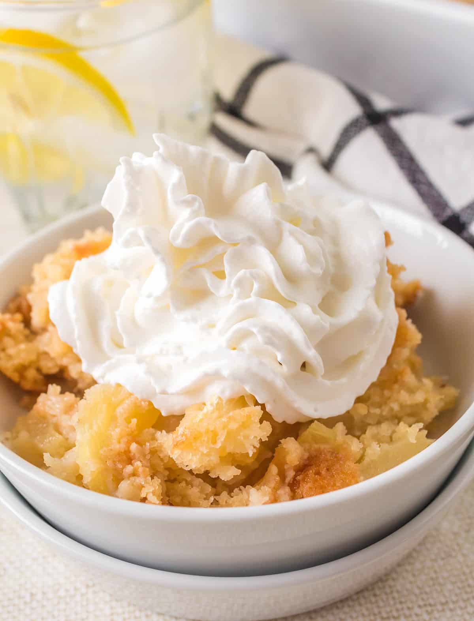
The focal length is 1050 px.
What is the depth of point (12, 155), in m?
0.371
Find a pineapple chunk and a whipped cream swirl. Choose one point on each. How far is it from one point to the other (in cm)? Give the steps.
Pineapple chunk: pixel (109, 434), depth ~ 24.9 cm
Whipped cream swirl: pixel (230, 289), depth ~ 26.1 cm
Difference in the image plane ~ 4.5 cm
Depth difference = 26.1 - 24.9 = 1.2 cm
Distance = sqrt(difference in the image plane**2 + depth difference**2) = sqrt(4.5**2 + 1.2**2) = 4.7 cm
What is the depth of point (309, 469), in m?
0.243
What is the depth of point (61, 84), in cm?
35.2
